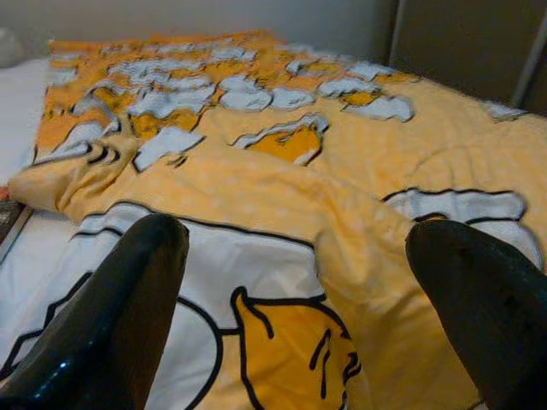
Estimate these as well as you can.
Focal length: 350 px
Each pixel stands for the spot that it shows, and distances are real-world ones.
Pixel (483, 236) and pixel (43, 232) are 40 centimeters apart.
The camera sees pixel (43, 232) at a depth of 36 centimeters.
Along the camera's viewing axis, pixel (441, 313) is 9 centimeters out.
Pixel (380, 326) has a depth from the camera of 31 centimeters.
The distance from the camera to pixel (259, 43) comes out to 117 centimeters.
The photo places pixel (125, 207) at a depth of 33 centimeters.
